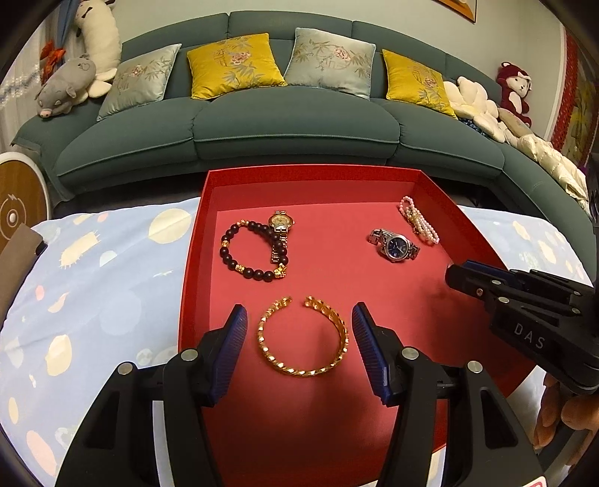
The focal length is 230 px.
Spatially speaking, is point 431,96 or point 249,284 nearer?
point 249,284

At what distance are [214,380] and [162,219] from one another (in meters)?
0.204

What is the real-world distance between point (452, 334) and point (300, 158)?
0.705m

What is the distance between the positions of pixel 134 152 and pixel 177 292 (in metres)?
0.714

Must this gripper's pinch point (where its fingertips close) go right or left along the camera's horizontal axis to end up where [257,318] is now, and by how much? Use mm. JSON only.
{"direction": "left", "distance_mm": 30}

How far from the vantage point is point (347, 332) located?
0.150 meters

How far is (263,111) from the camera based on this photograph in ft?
2.067

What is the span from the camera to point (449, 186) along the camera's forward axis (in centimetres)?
114.4

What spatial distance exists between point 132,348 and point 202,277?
80 millimetres

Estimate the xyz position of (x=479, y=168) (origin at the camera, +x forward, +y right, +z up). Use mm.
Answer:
(766, 807, 375)

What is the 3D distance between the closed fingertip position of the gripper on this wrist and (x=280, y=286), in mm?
49

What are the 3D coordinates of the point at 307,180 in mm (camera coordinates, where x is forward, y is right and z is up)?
(227, 6, 72)

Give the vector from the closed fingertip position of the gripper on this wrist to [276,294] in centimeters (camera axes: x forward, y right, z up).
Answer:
(4.1, -1.8, 0.3)

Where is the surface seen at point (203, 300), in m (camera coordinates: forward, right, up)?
(0.144, -0.065, -0.032)

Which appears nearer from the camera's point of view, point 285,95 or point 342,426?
point 342,426

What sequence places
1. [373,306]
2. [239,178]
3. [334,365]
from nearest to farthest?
[334,365]
[373,306]
[239,178]

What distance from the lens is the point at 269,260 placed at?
19.3 centimetres

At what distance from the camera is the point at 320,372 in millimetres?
130

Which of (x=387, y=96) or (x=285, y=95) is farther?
(x=387, y=96)

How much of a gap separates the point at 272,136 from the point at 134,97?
76.8 centimetres

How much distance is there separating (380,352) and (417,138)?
861 mm

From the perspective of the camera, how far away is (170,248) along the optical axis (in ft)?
0.631

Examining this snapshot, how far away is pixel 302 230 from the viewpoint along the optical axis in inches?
8.68

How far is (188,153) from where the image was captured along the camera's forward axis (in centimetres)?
64.7

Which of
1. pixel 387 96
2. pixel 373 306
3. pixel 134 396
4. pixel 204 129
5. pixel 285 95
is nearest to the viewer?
pixel 134 396

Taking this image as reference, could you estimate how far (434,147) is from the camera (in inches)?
27.87

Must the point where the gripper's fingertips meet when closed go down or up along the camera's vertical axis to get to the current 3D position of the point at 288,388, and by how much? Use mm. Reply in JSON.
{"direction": "down", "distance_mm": 49}
